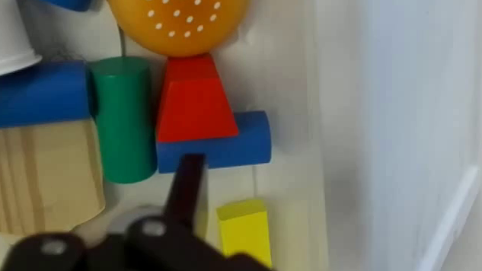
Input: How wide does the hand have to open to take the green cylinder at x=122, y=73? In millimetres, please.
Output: It measures about 28 mm.
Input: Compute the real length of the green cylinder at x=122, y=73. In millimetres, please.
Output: Roughly 64 mm at its longest.
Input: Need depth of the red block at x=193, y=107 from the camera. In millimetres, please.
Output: 269 mm.
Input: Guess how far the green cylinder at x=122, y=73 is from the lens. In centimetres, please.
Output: It's 27.1 cm away.
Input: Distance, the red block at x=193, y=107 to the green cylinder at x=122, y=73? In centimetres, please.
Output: Around 3.9 cm.
